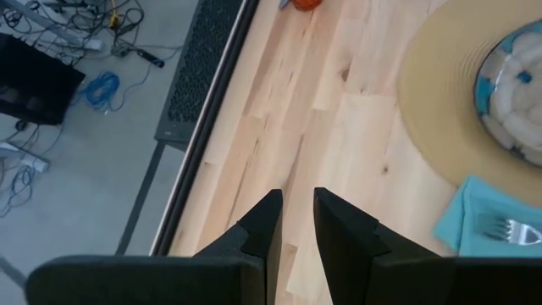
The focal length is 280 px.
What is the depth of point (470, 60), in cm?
39.6
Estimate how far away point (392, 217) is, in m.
0.384
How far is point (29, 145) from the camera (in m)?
2.209
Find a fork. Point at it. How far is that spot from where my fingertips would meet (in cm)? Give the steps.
Where the fingertips would meet: pixel (298, 203), depth ~ 11.0 cm
Fork: pixel (503, 229), depth ~ 31.9 cm
Ahead = object depth - fingertip depth = 31.9 - 11.0 = 20.9 cm
Right of the fingertips ~ 26.0 cm
Down from the fingertips ~ 6.8 cm
Straight-line distance = sqrt(ahead**2 + right**2 + down**2) = sqrt(20.9**2 + 26.0**2 + 6.8**2) = 34.0 cm
